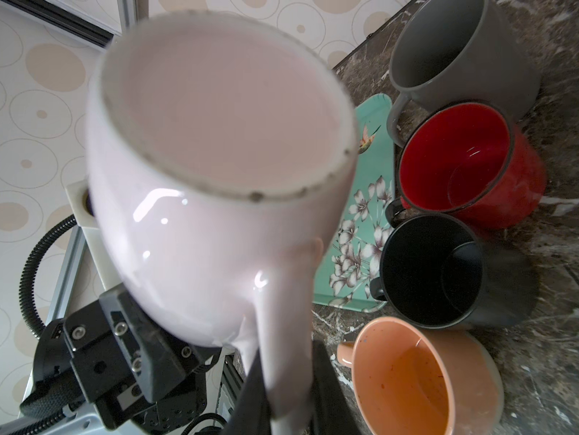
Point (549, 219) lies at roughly 0.197m from the camera.
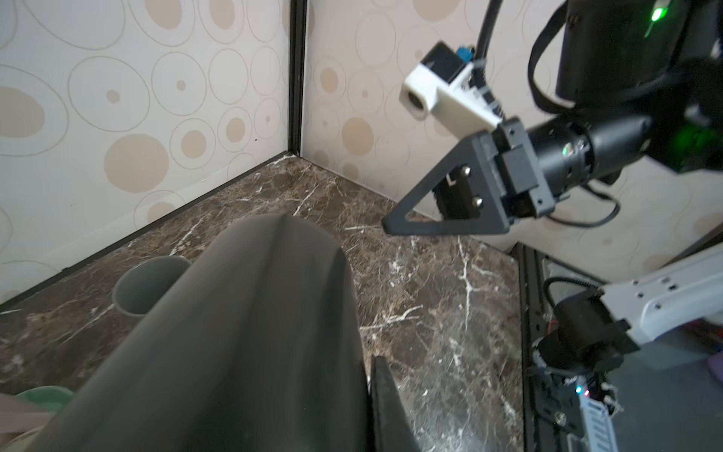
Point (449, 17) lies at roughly 0.517m from the camera.
